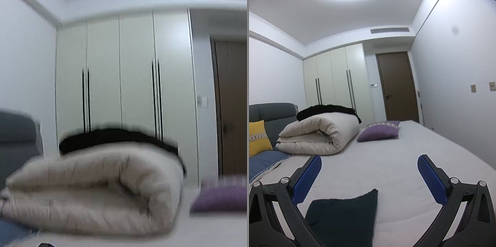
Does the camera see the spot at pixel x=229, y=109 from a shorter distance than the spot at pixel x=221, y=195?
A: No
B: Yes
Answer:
A
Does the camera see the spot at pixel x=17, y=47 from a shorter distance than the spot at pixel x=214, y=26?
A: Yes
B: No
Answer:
A
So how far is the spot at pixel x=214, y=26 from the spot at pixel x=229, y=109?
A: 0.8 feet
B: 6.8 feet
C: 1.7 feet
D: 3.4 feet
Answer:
D
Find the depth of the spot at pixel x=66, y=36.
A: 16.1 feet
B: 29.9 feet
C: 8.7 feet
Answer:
C
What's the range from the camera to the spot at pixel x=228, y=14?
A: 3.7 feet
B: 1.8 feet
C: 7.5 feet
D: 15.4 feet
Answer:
C
